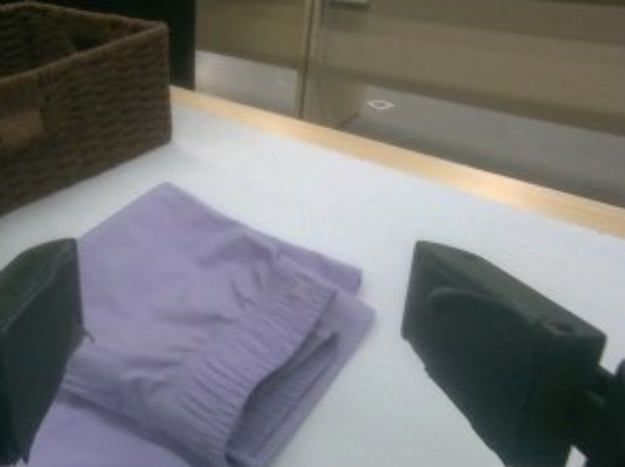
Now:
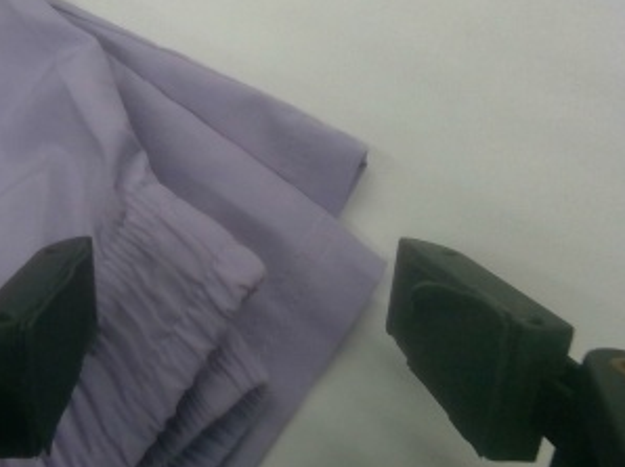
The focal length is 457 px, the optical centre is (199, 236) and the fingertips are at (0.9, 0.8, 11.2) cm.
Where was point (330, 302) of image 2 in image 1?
[354, 323]
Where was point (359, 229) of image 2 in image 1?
[363, 300]
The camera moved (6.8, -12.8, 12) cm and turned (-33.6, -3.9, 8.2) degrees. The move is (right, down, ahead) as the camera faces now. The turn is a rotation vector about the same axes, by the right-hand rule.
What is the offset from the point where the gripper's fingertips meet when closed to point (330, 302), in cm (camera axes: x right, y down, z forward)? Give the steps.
Match in image 1: (354, 323)
Lens distortion: small
Corrected for the turn = (354, 323) rotated by (33.6, 3.9, -8.2) degrees = (396, 13)
Disparity in y = 13 - 302 = -289 px
Pixels from centre = 13 - 236 = -223 px
Depth = (focal length * move down - pixels from centre * move ahead) / disparity = (457 * (-12.8) - (-223) * 12) / (-289) = (-5849.6 - (-2676)) / (-289) = -3173.6 / (-289) = 11.0 cm
Right of the camera = (x - centre x) * depth / focal length = (330 - 199) * 11.0 / 457 = 3.2 cm
Down from the camera = (y - centre y) * depth / focal length = (302 - 236) * 11.0 / 457 = 1.6 cm
From the fingertips = (right, down, depth) - fingertips = (3.2, 1.6, 11.0) - (0.9, 0.8, 11.2) = (2.3, 0.8, -0.2) cm
Between the fingers? maybe
